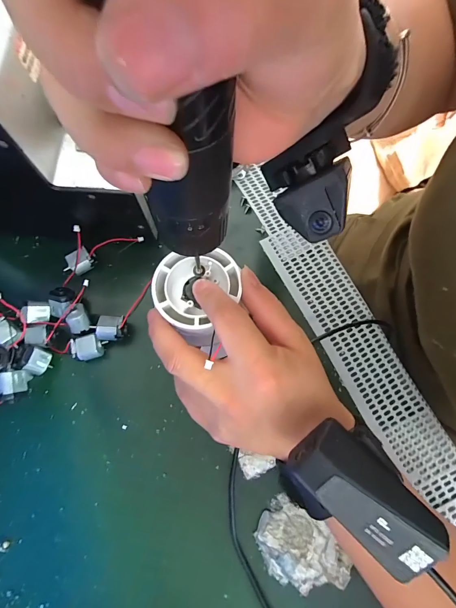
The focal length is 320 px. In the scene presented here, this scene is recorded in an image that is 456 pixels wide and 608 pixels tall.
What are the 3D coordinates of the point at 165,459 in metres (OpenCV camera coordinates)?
(-0.047, 0.116, 0.237)

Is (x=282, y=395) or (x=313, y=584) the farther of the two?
(x=313, y=584)

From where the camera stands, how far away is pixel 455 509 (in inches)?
8.81

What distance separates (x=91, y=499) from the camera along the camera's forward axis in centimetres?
22.9

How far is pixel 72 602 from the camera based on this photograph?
0.210 metres

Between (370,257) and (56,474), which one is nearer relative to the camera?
(56,474)

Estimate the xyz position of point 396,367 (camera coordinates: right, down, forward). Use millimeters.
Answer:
(133, 50, 252)

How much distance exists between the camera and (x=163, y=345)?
0.176 metres

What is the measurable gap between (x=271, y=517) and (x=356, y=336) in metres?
0.149

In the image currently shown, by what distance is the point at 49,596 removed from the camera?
0.692ft

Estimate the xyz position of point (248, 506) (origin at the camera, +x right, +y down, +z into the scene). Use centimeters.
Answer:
(1.4, 14.6, 22.9)

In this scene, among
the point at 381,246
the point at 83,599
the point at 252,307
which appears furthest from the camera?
the point at 381,246

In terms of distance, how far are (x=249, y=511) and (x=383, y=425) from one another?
11.8cm

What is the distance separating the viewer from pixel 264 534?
0.722 ft

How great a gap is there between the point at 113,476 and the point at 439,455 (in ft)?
0.784

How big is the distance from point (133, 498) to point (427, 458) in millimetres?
216

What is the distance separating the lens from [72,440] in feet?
0.790

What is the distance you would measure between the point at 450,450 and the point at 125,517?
238 millimetres

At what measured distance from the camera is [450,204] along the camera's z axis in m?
0.170

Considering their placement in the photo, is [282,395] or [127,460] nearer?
[282,395]

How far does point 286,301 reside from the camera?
27.2cm

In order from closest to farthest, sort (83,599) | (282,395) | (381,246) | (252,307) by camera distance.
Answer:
(282,395) → (252,307) → (83,599) → (381,246)
